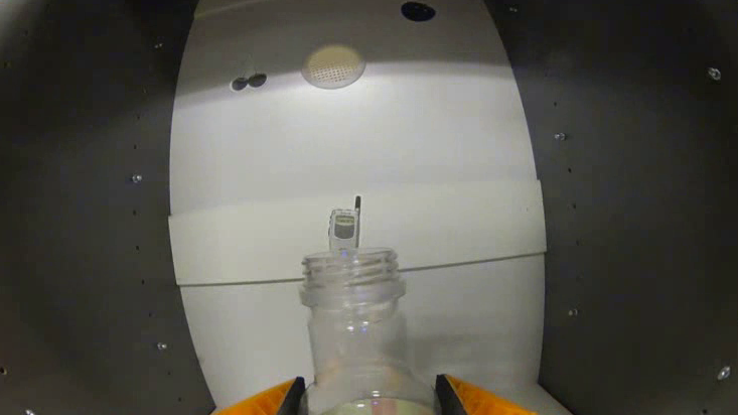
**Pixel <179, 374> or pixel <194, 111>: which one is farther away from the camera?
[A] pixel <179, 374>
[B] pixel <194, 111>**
[B]

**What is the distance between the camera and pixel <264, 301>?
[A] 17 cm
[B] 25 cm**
[B]

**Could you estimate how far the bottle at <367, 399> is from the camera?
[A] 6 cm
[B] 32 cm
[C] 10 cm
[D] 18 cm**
[C]

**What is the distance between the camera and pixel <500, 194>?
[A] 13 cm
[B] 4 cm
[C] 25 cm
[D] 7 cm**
[C]

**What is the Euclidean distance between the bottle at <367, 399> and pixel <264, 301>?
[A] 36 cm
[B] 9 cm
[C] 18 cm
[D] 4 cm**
[C]

